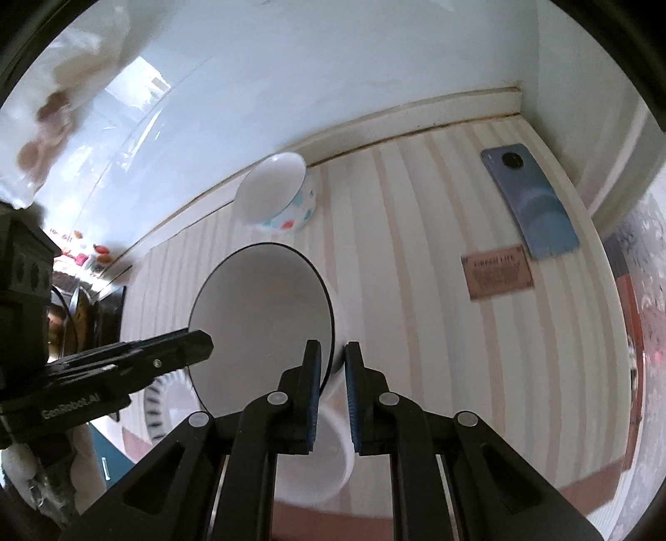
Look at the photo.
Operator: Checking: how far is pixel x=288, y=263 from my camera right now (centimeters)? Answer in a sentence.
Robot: The range from the camera to pixel x=288, y=263 is 15.3 centimeters.
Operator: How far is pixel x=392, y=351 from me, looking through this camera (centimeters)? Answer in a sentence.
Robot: Pixel x=392, y=351 has a depth from the camera of 24.3 centimeters.
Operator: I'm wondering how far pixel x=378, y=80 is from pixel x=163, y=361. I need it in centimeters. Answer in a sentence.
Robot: Taking depth into account, pixel x=163, y=361 and pixel x=378, y=80 are 36.1 centimeters apart.
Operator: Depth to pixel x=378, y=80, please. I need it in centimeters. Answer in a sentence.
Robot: Measured from the camera, pixel x=378, y=80 is 24.5 centimeters away.
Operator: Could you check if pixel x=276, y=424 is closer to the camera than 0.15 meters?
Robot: Yes
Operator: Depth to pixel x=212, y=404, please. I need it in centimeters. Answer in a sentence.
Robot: The depth of pixel x=212, y=404 is 13.9 centimeters.
